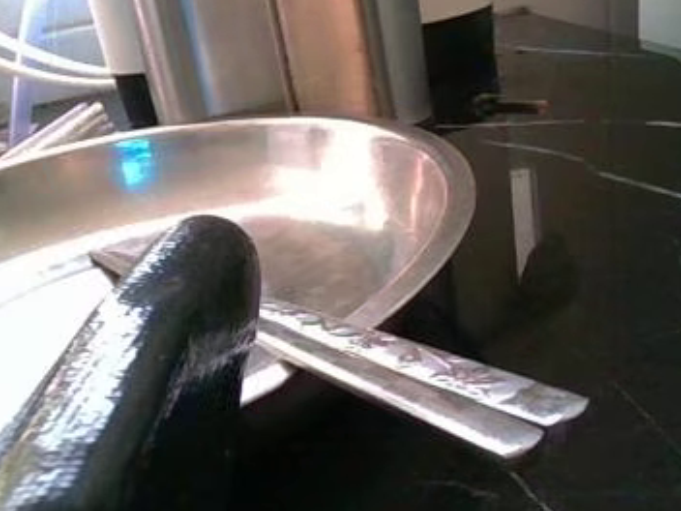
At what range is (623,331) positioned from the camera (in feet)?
0.54

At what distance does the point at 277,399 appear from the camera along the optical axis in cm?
11.9

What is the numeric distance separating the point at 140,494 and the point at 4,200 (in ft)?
0.69

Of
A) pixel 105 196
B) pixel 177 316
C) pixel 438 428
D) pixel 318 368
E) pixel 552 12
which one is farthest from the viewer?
pixel 552 12

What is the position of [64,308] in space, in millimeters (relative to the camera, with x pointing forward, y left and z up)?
(224, 78, -15)

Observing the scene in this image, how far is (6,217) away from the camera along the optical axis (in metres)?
0.25

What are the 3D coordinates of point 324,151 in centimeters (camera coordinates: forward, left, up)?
(24.8, 0.5, 3.3)

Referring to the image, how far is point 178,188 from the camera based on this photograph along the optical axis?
10.17 inches

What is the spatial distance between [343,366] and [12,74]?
0.40 meters

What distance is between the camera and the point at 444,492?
5.09 inches

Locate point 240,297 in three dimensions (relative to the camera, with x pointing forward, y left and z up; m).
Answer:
(0.090, 0.011, -0.005)

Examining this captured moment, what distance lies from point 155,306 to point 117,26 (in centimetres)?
36.3

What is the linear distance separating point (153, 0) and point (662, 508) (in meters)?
0.25

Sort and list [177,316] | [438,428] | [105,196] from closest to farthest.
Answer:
1. [177,316]
2. [438,428]
3. [105,196]

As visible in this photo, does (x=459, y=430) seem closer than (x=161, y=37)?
Yes

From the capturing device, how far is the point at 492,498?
0.414 ft

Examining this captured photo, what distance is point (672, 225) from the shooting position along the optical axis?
21.2 cm

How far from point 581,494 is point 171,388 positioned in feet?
0.27

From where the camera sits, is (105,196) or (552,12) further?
(552,12)

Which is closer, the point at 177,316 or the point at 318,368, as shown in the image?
the point at 177,316

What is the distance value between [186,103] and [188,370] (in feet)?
0.82

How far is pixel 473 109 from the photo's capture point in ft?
1.16

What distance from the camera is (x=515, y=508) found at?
0.12 metres
